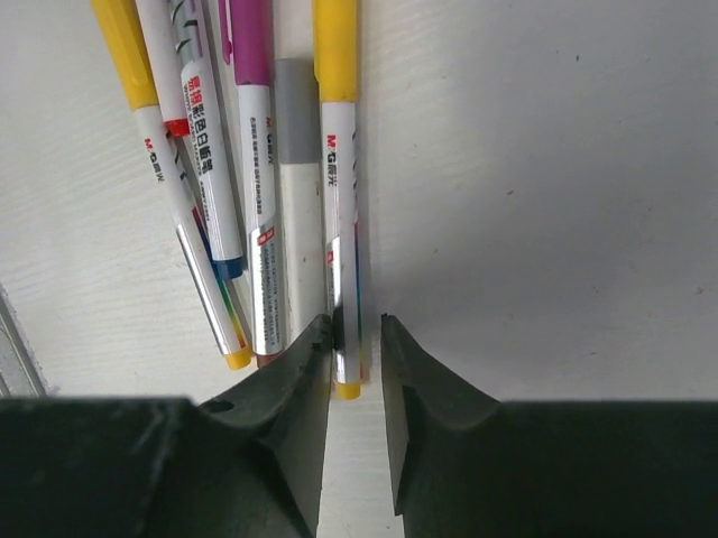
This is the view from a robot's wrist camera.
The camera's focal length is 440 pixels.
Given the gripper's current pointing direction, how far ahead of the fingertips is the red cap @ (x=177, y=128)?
0.050 m.
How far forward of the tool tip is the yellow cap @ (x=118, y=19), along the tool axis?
0.069 m.
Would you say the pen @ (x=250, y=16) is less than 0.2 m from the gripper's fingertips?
Yes.
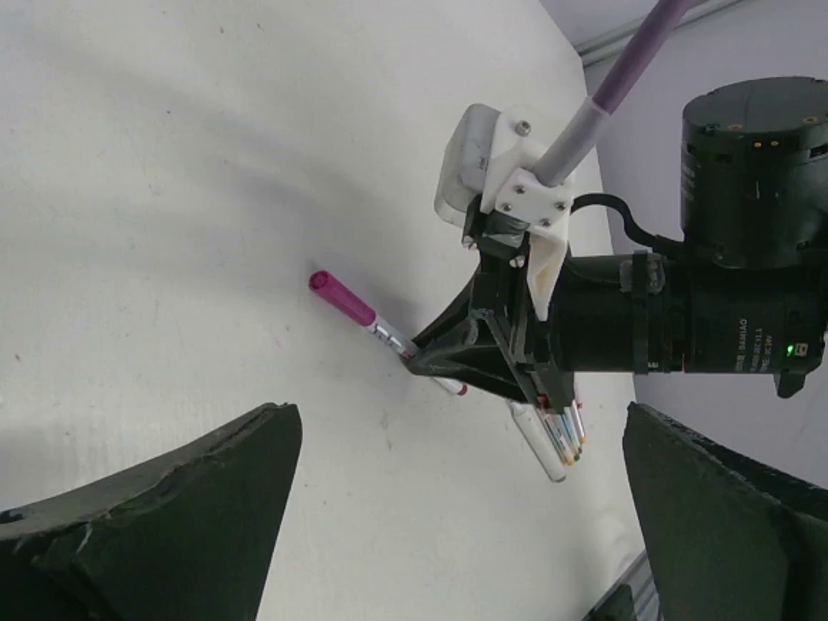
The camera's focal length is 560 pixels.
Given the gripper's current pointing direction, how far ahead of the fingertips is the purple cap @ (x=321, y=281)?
0.128 m.
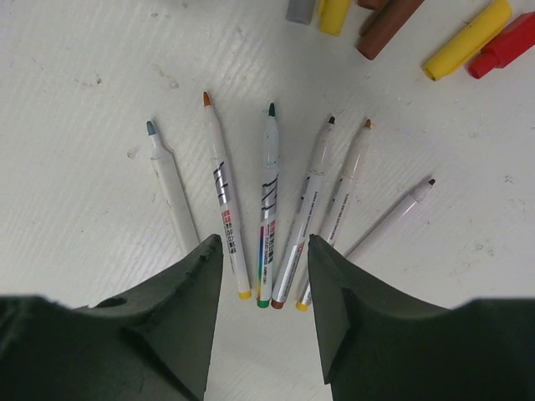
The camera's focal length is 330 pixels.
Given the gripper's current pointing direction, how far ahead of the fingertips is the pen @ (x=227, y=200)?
0.043 m.
